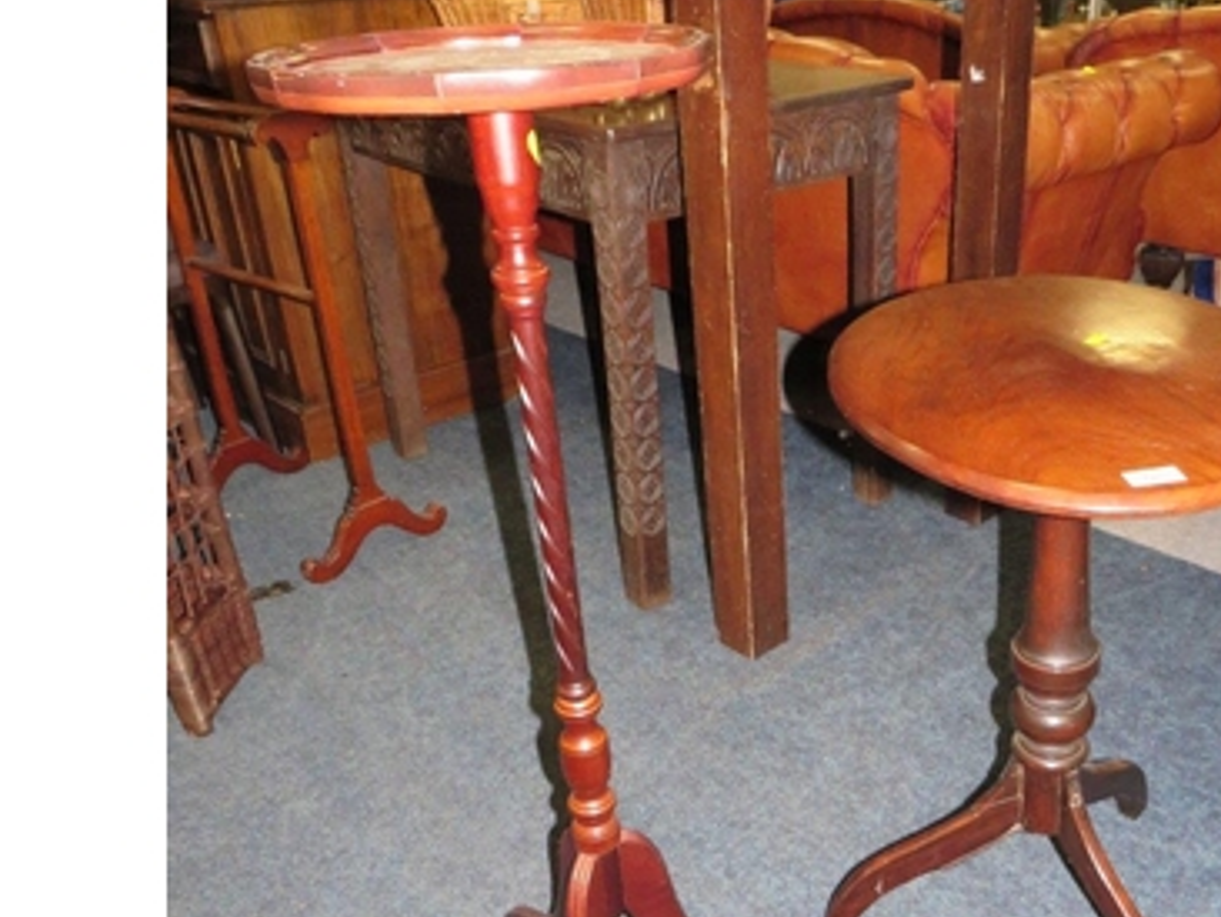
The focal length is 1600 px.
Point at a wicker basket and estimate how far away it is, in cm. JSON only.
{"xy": [201, 571], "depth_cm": 193.2}
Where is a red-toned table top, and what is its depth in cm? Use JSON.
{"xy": [1075, 391], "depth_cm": 132.5}
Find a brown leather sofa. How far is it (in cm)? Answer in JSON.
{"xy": [1059, 175], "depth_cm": 233.9}
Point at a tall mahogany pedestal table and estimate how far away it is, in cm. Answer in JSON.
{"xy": [522, 295], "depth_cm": 121.9}
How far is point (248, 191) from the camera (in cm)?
245.6
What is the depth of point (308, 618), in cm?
213.9
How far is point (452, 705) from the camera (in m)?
1.955
